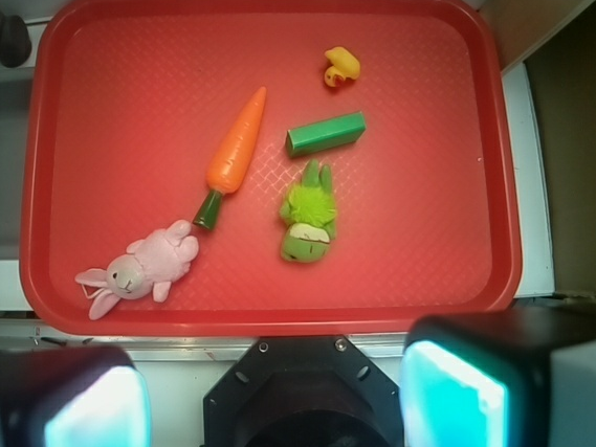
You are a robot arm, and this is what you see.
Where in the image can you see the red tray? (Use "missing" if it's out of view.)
(419, 275)
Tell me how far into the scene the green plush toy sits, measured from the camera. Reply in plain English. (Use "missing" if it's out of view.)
Maybe 10.9 inches.
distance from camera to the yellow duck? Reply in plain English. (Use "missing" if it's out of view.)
I'd say 11.8 inches.
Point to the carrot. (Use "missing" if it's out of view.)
(238, 153)
